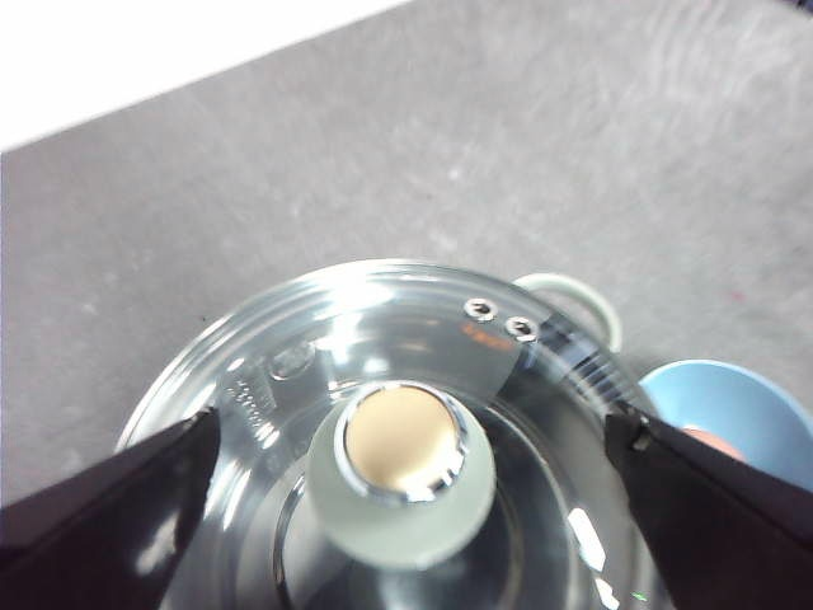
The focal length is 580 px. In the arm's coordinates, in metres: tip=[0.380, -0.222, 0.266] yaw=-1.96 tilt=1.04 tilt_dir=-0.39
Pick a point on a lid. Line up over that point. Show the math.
Lid: at (506, 498)
Spot straight below the gripper: (415, 529)
Offset right in the image ≈ 0.054 m
Offset up in the image ≈ 0.061 m
Image right, in the arm's axes = (cos(yaw), sin(yaw)) = (cos(-1.96), sin(-1.96)) = (-0.379, -0.925)
Image up, in the arm's axes = (-sin(yaw), cos(yaw)) = (0.925, -0.379)
Move = offset right × image right + offset up × image up = 0.054 × (-0.379, -0.925) + 0.061 × (0.925, -0.379) = (0.036, -0.073) m
Goal = tip + move = (0.380, -0.222) + (0.036, -0.073) = (0.416, -0.295) m
Length of the move = √(0.036² + (-0.073)²) = 0.081 m
Lined up already (within 0.02 m)? 0.081 ≥ 0.02, so no
